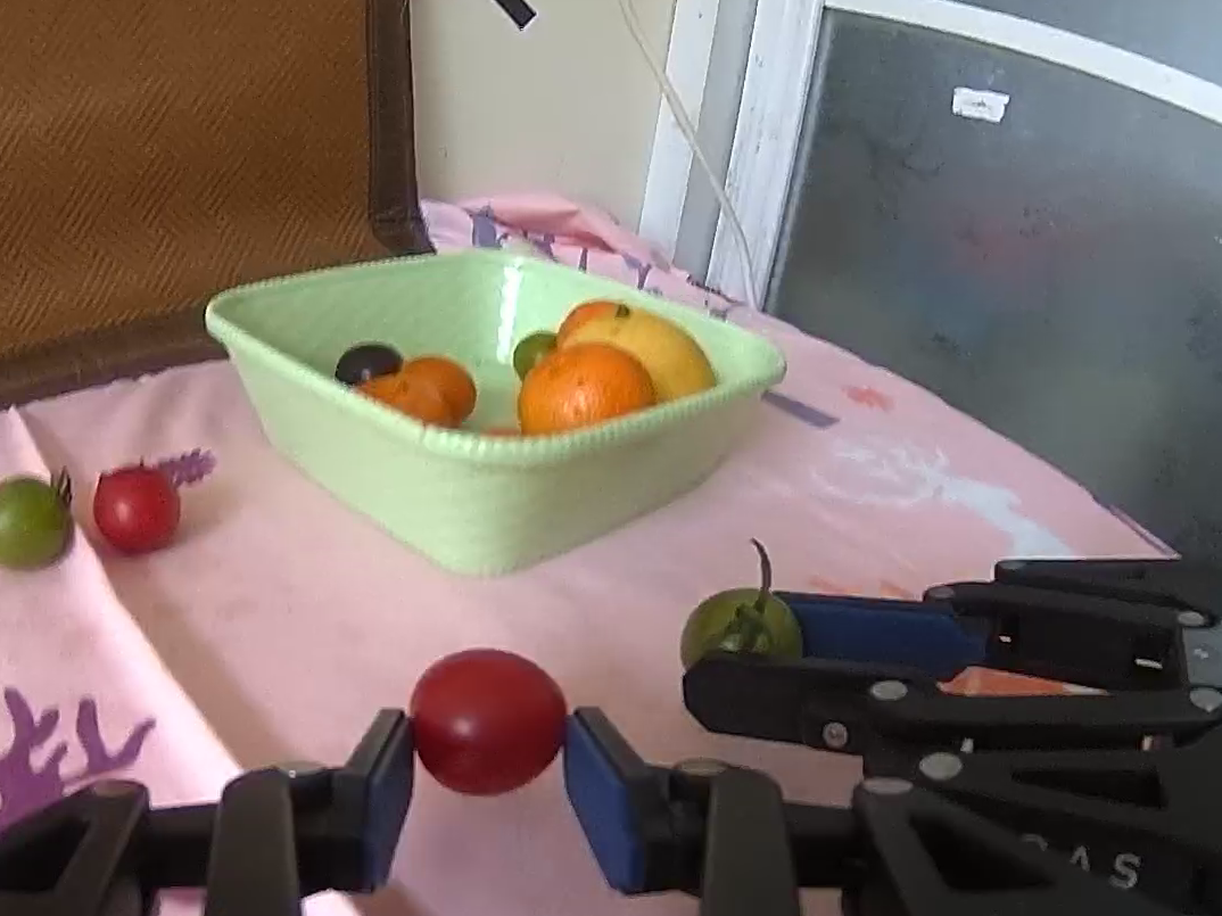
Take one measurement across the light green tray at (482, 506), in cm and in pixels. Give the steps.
Physical span ≈ 18.6 cm
Edges: (208, 326), (704, 478)
Apparent span = √((704 - 208)² + (478 - 326)²) = 519 px
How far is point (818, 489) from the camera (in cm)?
33.1
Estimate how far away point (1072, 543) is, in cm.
32.6
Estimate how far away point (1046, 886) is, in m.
0.067
